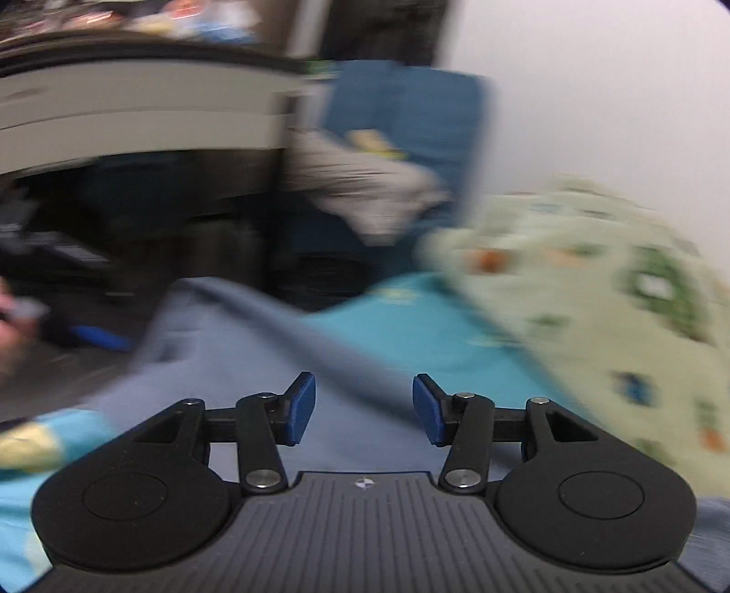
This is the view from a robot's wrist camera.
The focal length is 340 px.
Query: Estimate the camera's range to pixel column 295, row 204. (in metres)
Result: 0.926 metres, roughly.
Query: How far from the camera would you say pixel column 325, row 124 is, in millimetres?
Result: Around 1188 millimetres.
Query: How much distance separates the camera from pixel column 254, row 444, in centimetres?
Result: About 6.7 centimetres from the camera.
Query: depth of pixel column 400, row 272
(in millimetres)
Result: 870 millimetres or so.
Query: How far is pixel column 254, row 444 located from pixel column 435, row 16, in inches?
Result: The distance is about 60.3 inches.
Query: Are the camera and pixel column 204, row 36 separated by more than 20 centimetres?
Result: Yes
